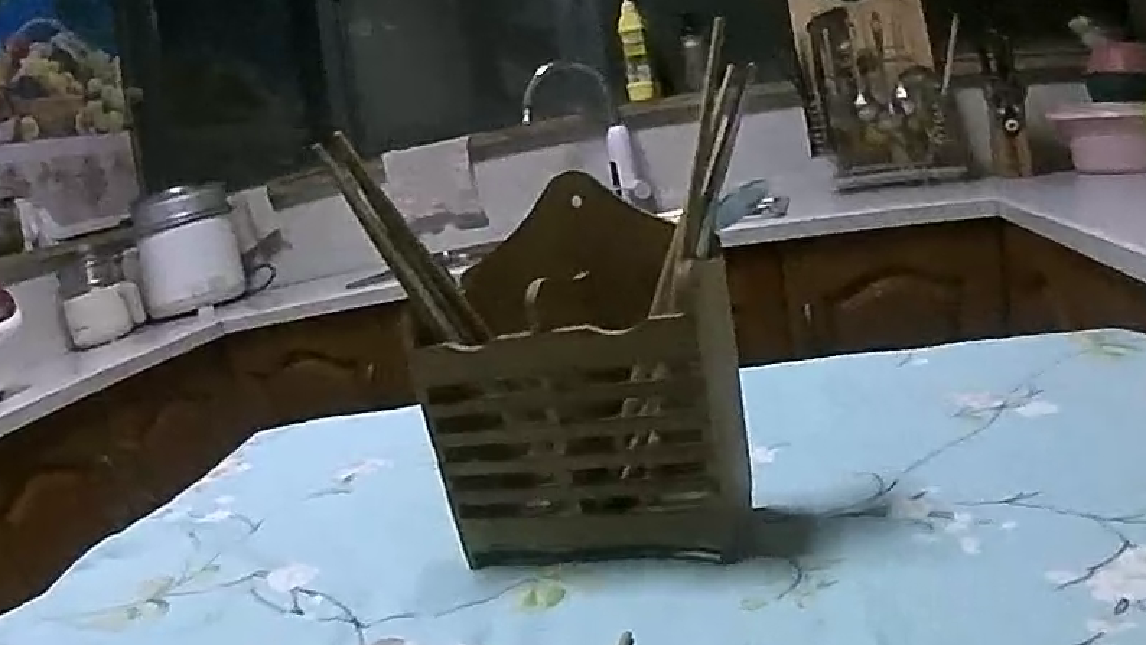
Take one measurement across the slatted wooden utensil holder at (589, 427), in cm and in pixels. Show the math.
Real span ≈ 19.1 cm
Opposite edges: (551, 184), (598, 556)
Apparent span = √((598 − 551)² + (556 − 184)²) = 375 px
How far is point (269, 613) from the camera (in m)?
0.41
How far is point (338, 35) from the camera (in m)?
2.07
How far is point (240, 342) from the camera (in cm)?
154.7
